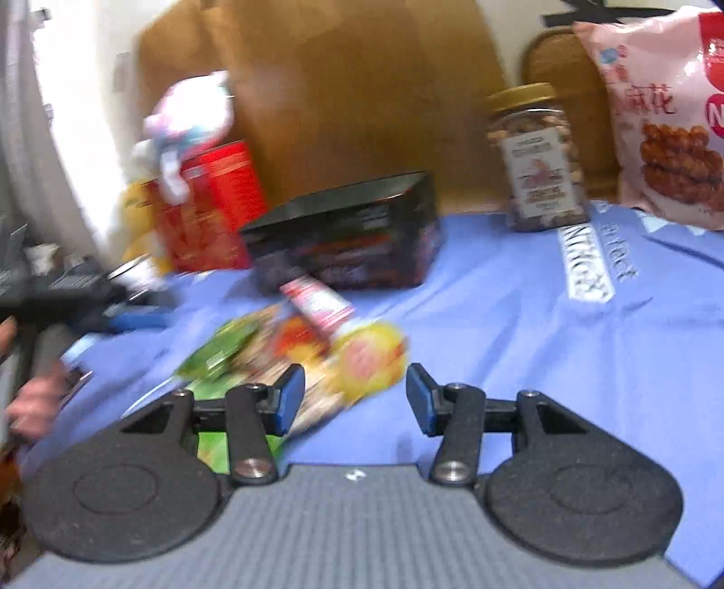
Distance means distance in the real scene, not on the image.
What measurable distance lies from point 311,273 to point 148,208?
1.439ft

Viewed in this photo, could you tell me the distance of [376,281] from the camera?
12.61 inches

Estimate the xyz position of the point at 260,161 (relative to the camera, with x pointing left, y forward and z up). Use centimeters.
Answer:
(16.2, 55.0, 22.8)

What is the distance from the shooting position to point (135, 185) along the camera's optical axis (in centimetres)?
56.8

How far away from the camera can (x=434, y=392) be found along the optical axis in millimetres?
101

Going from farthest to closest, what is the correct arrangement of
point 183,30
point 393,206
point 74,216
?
point 74,216, point 183,30, point 393,206

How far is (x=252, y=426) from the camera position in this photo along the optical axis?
74 mm

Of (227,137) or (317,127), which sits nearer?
(317,127)

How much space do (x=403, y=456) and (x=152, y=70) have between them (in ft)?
2.618

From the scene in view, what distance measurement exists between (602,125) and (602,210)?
115 millimetres

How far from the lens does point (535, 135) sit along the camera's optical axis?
28.3cm

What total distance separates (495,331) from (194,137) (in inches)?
19.33

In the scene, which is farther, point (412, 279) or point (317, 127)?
point (317, 127)

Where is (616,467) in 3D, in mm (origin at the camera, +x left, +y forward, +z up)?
(-53, 46, -36)

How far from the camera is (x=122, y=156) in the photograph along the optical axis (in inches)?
27.54

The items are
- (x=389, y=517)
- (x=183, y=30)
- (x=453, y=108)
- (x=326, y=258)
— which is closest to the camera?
(x=389, y=517)

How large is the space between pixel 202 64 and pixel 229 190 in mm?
273

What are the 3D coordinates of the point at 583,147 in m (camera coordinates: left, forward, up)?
(-0.295, 0.329, 0.182)

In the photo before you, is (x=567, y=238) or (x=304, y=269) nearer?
(x=567, y=238)

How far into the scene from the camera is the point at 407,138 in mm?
437

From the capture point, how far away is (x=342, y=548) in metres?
0.039

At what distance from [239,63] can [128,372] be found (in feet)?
1.654

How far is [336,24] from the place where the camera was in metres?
0.364
